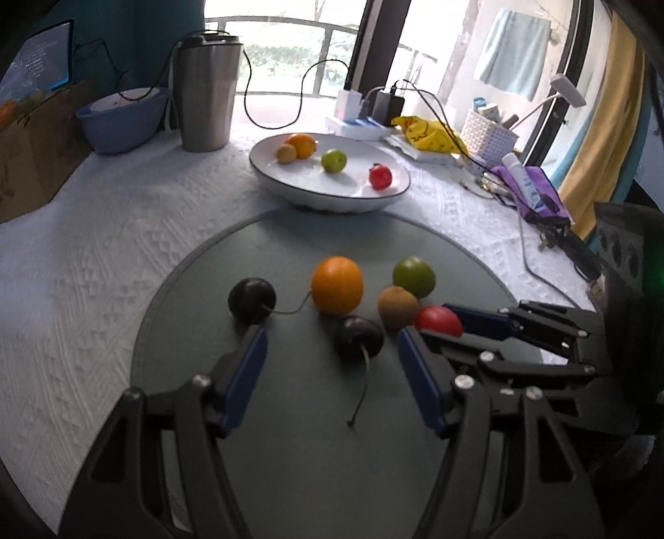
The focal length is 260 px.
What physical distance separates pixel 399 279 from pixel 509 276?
164 millimetres

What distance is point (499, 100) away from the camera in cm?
112.5

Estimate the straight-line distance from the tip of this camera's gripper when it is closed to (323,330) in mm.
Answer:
22

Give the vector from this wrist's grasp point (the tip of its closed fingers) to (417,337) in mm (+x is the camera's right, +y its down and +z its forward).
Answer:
(39, -4, -27)

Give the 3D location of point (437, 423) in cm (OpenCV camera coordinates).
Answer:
(3.4, 4.9, 6.4)

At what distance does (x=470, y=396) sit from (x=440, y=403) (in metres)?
0.010

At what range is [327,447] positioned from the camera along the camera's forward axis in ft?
0.345

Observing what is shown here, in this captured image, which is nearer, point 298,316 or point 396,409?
point 396,409

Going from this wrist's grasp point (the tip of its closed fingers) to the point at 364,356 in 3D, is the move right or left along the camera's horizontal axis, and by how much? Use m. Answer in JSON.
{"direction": "right", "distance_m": 0.019}

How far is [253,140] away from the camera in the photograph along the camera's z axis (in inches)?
12.96

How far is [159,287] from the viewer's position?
0.144m

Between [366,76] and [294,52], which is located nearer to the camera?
[366,76]

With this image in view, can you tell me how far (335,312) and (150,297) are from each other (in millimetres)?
124

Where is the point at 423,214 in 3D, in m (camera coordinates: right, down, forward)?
(0.107, -0.060, 0.272)

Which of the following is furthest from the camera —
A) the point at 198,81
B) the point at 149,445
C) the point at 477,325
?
the point at 198,81

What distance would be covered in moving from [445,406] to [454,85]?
2437 millimetres

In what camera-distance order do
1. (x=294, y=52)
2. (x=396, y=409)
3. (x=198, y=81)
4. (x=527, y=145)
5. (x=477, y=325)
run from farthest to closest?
1. (x=294, y=52)
2. (x=527, y=145)
3. (x=198, y=81)
4. (x=477, y=325)
5. (x=396, y=409)

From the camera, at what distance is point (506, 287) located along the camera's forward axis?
21.3cm

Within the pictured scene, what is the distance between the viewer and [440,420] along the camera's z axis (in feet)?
0.208

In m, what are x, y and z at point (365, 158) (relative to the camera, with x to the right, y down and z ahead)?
(0.047, -0.144, 0.309)

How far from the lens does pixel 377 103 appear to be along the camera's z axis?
0.401 m

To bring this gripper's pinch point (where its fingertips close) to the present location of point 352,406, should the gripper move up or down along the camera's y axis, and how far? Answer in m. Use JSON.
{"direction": "down", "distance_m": 0.040}

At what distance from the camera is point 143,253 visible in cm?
16.0

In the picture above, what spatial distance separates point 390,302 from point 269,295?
0.235 feet

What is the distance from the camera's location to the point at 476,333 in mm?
148

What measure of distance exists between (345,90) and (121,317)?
446mm

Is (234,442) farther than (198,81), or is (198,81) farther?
(198,81)
